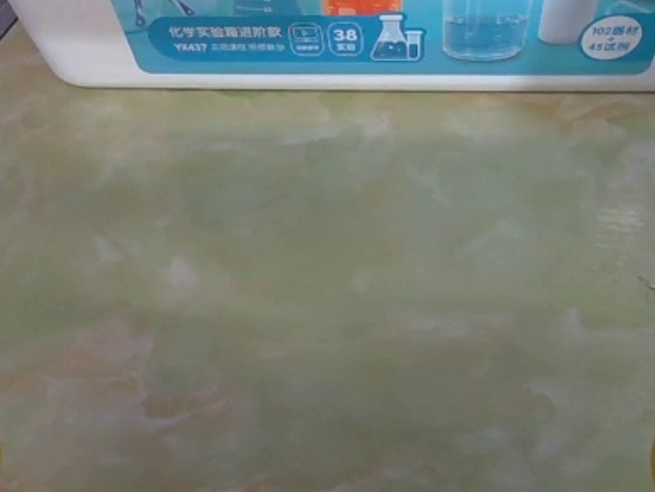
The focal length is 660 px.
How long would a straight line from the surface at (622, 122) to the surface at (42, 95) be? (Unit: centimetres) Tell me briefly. Just about 22.6 cm.
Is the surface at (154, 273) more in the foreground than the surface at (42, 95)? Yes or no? yes
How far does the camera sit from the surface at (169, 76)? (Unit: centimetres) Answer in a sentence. The surface at (169, 76) sits about 24.8 cm away.
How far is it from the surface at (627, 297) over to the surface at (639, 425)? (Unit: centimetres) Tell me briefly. About 3.7 cm.
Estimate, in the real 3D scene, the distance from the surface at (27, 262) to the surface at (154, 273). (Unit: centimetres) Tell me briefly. Roughly 4.4 cm.
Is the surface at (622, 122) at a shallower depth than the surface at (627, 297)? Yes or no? no
